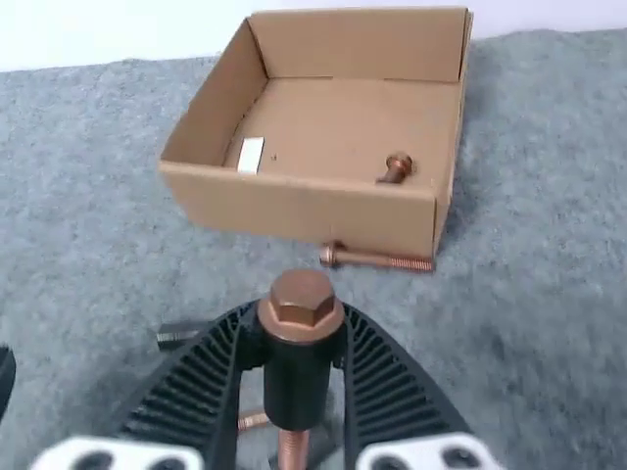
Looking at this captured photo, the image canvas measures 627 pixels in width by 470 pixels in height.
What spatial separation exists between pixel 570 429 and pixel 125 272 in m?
0.306

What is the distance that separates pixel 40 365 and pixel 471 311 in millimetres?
290

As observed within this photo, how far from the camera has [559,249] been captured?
288 millimetres

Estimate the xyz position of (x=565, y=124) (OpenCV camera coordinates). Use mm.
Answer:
(188, -86, 344)

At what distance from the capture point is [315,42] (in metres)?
0.393

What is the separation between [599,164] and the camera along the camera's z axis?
319 millimetres

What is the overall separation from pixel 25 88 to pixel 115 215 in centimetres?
26.6

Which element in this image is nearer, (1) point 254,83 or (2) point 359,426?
(2) point 359,426

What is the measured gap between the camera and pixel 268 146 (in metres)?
0.383

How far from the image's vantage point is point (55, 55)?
51.6cm

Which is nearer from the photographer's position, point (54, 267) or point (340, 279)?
point (340, 279)

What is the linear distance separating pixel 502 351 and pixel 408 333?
0.179 feet

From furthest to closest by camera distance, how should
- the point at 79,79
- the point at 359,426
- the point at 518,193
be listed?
the point at 79,79 > the point at 518,193 > the point at 359,426

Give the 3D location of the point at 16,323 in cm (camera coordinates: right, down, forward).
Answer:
(-22.5, 6.5, 32.5)

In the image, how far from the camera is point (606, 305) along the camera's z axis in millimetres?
263

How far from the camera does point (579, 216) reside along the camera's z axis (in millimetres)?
299

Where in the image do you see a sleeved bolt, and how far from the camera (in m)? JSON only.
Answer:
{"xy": [296, 377], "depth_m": 0.113}

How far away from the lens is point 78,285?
33.5 centimetres
